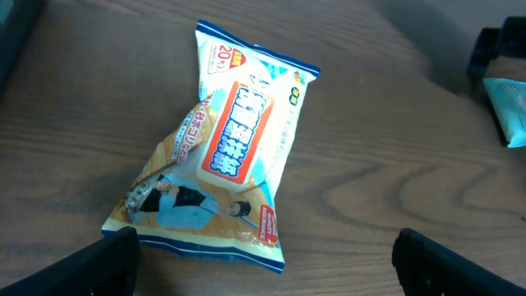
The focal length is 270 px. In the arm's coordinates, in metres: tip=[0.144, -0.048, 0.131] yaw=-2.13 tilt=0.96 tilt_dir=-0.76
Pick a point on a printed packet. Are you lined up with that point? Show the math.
Printed packet: pixel (238, 156)
Spot straight below the gripper: (213, 266)
Gap right in the picture ≈ 0.009 m
Gap up in the picture ≈ 0.085 m
Picture right, in the arm's axes = (cos(yaw), sin(yaw)) = (cos(-2.13), sin(-2.13)) = (-0.531, -0.848)
Picture up, in the arm's axes = (-sin(yaw), cos(yaw)) = (0.848, -0.531)
Move = gap right × picture right + gap up × picture up = 0.009 × (-0.531, -0.848) + 0.085 × (0.848, -0.531) = (0.067, -0.053) m
Target = tip + move = (0.144, -0.048) + (0.067, -0.053) = (0.211, -0.101) m
Length of the move = √(0.067² + (-0.053)²) = 0.085 m
Lined up (within 0.02 m)? 0.085 ≥ 0.02, so no
